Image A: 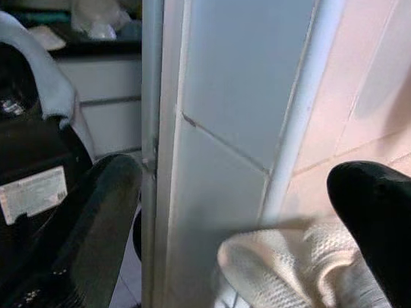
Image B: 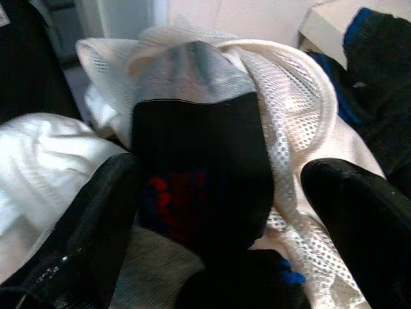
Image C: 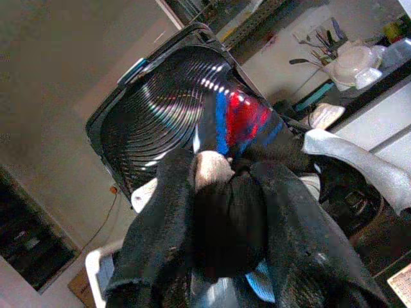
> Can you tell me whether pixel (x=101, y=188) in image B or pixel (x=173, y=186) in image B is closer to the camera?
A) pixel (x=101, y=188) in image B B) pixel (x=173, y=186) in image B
A)
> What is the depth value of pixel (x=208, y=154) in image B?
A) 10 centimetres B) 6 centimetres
A)
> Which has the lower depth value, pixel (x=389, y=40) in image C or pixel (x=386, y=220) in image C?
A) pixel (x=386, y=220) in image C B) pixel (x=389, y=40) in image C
A)
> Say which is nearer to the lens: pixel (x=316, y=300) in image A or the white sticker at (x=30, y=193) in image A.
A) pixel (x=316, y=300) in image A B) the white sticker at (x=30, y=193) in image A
A)
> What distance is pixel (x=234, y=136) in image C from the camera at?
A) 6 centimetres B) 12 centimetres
B)
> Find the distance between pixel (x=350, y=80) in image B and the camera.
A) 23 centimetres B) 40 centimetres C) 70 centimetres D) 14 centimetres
D)
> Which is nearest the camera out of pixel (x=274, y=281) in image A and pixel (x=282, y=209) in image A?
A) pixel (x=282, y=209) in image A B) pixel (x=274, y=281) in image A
B)
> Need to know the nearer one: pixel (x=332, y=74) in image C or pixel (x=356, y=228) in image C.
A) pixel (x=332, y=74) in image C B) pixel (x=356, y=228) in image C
B)
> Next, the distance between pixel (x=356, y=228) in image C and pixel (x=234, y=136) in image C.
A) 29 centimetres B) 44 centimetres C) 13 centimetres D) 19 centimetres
A)
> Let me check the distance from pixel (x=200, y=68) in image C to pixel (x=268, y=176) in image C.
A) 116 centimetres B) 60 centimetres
B)
